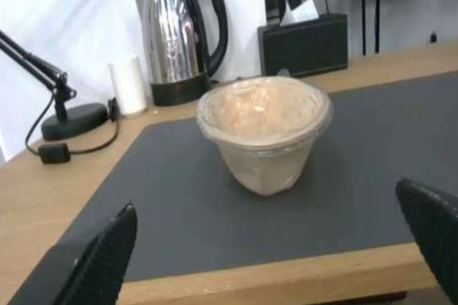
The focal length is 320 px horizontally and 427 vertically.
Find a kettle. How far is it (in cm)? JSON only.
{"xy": [181, 63], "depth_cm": 71.5}
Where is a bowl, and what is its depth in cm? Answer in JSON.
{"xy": [265, 121], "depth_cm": 42.0}
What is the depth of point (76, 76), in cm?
87.7
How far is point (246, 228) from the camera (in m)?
0.294
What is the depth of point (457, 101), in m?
0.464
